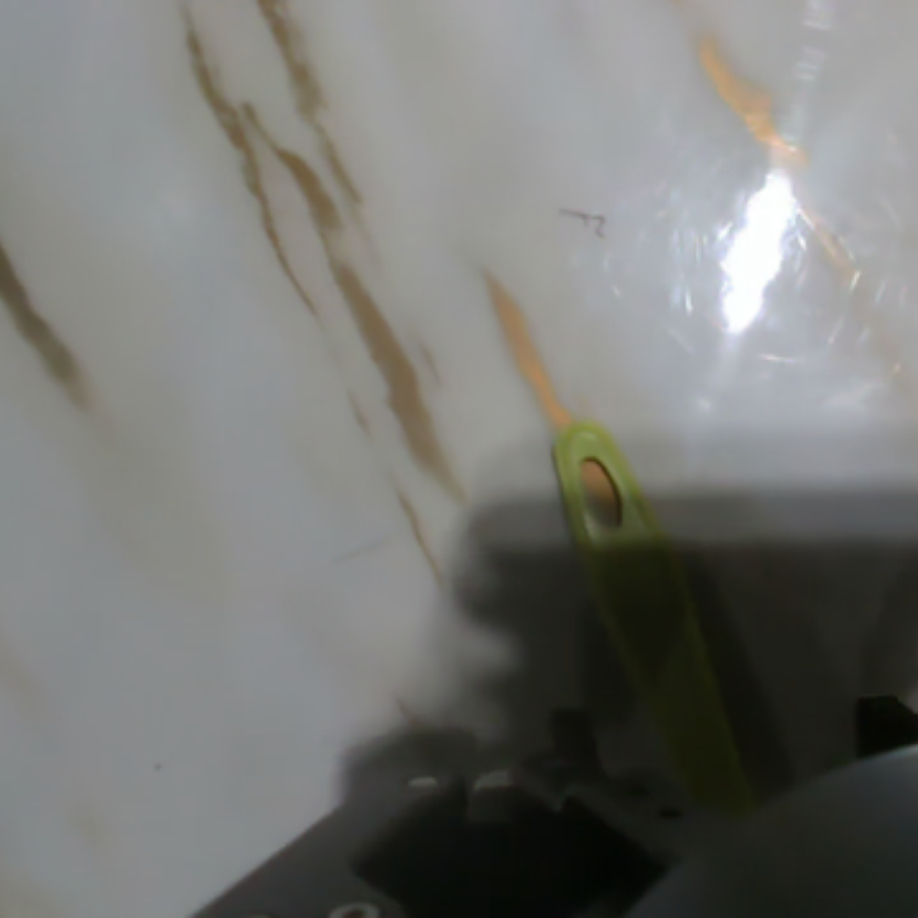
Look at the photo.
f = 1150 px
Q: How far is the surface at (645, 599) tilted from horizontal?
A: 0°
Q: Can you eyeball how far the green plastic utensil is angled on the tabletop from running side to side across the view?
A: 69°
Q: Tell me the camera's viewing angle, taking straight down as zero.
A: 10°
